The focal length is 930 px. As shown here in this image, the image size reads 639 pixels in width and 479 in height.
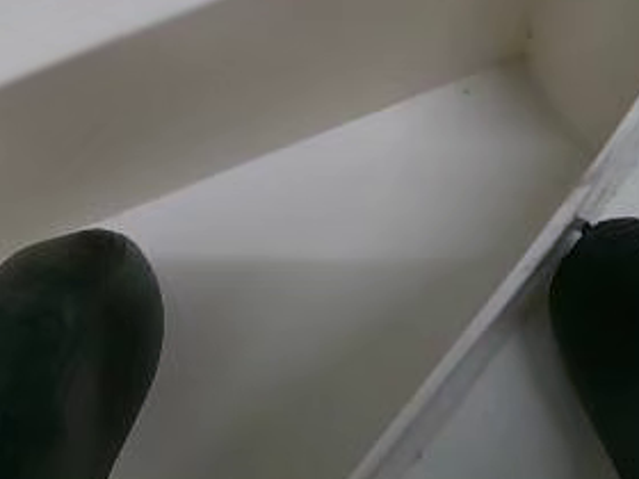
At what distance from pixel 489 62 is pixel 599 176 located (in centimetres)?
2.2

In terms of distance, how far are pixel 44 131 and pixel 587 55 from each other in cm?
6.0

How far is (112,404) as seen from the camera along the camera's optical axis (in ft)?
0.28

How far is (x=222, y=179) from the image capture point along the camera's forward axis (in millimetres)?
118

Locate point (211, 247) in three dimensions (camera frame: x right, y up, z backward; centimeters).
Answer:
(-1.4, -0.1, -11.5)

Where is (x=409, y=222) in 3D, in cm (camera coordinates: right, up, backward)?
(1.1, 0.2, -11.3)

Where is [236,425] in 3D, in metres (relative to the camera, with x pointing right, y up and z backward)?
(-0.010, -0.021, -0.105)

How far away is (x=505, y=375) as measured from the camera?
105mm

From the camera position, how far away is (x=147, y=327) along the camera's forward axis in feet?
0.31

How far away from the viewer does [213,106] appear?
10.5 cm

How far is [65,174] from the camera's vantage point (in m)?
0.11

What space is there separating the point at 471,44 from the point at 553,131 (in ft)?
0.05

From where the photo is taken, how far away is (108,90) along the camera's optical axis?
95 mm

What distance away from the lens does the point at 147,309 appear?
93 mm

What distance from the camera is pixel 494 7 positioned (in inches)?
4.19

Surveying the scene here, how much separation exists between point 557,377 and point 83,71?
2.35 inches
